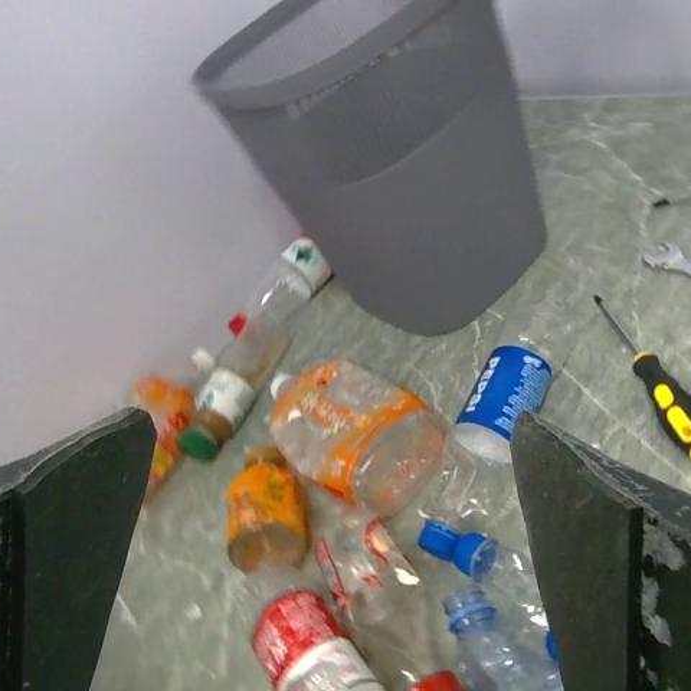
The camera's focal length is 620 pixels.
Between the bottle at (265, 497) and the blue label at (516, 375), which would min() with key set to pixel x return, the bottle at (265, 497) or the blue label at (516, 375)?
The bottle
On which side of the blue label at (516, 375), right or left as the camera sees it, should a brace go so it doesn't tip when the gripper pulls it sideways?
Left
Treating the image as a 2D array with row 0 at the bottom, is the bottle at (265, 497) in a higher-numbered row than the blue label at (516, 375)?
No
